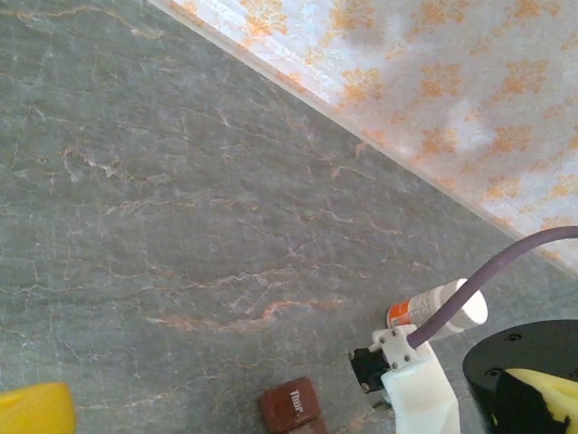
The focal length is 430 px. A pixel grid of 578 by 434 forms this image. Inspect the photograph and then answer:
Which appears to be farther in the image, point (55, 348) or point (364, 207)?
point (364, 207)

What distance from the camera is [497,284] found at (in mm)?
578

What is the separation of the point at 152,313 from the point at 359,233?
0.245 m

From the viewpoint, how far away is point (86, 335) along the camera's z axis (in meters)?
0.252

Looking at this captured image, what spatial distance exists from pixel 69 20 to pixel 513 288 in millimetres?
618

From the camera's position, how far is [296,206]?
0.417 m

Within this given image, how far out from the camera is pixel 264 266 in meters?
0.358

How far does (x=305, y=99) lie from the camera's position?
1.706ft

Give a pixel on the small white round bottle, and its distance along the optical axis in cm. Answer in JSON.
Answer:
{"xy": [428, 302], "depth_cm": 37.8}

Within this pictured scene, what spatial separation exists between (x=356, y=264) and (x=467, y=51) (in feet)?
0.918

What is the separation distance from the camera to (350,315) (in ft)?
1.282

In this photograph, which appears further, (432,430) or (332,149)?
(332,149)

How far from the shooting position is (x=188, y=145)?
373 mm

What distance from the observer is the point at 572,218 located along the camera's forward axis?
696mm

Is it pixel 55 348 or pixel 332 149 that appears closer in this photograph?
pixel 55 348

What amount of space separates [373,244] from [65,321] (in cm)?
31.1

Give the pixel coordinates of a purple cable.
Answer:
[535,241]

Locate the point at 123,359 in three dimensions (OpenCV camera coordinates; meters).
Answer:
(-0.103, 0.088, 0.257)

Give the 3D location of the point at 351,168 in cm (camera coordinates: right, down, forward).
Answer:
(7.4, -5.6, 50.6)
